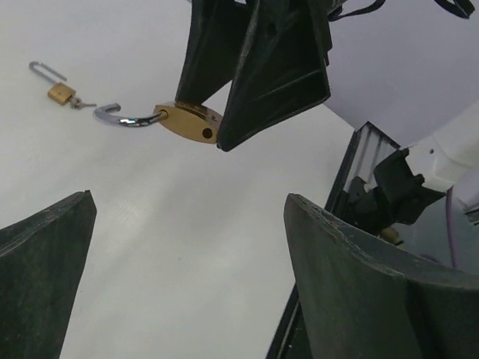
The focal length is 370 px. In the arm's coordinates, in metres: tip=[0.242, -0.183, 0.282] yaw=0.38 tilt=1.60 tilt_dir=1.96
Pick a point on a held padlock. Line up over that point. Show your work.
Held padlock: pixel (186, 122)
Going straight down, the gripper lands at: (71, 354)
Offset right in the image ≈ 0.014 m
Offset up in the image ≈ 0.095 m
Image right, in the arm's axes = (cos(yaw), sin(yaw)) = (cos(0.38), sin(0.38)) = (0.929, 0.371)
Image up, in the arm's axes = (-sin(yaw), cos(yaw)) = (-0.371, 0.929)
Move = offset right × image right + offset up × image up = 0.014 × (0.929, 0.371) + 0.095 × (-0.371, 0.929) = (-0.022, 0.093) m
New position = tip + move = (0.242, -0.183) + (-0.022, 0.093) = (0.220, -0.090) m
Length of the move = √((-0.022)² + 0.093²) = 0.096 m
Lined up before moving (within 0.02 m)? 0.096 ≥ 0.02, so no
